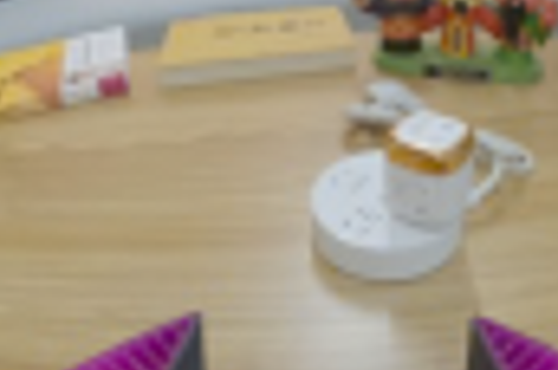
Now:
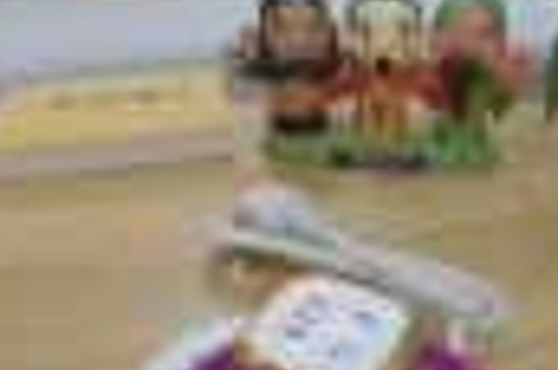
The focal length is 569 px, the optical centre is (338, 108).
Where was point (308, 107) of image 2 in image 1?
[407, 34]
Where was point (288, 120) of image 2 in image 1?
[393, 43]
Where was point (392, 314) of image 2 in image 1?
[459, 126]
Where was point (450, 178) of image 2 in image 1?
[506, 86]
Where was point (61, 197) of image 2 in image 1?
[234, 96]
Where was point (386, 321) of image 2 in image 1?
[456, 128]
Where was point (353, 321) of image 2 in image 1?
[441, 127]
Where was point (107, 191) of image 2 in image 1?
[267, 91]
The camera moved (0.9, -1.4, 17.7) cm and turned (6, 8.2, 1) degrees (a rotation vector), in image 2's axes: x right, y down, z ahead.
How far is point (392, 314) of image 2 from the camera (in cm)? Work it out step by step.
Match in image 1: (459, 126)
Lens distortion: too large to triangulate
Estimated depth ≈ 15.2 cm
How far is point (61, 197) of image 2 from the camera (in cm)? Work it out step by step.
Match in image 1: (234, 96)
Lens distortion: too large to triangulate
Estimated depth ≈ 34.8 cm
